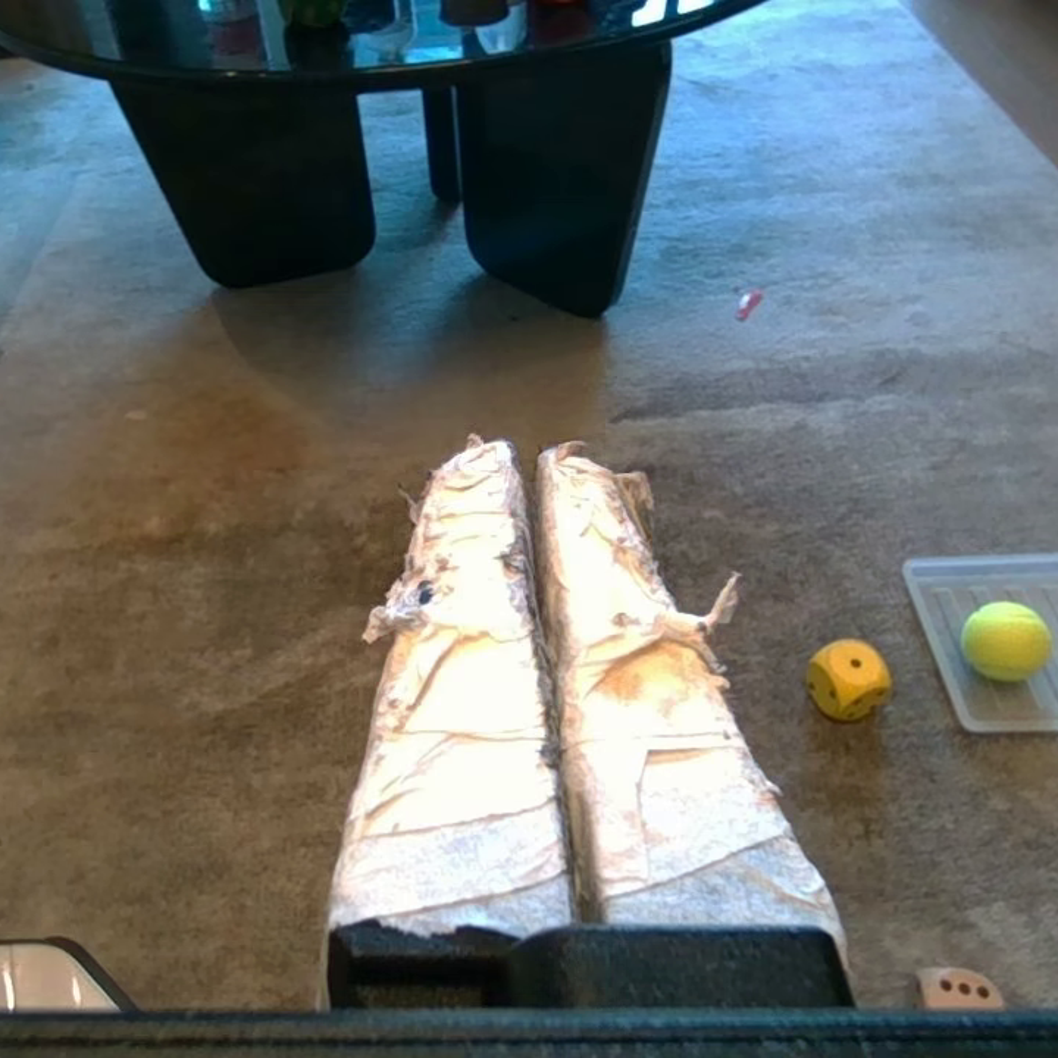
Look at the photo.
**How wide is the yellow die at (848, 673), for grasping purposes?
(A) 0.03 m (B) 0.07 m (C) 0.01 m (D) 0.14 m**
(B) 0.07 m

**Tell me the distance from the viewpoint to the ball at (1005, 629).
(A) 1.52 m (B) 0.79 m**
(B) 0.79 m

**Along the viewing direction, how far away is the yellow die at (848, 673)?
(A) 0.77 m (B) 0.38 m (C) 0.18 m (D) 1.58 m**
(A) 0.77 m

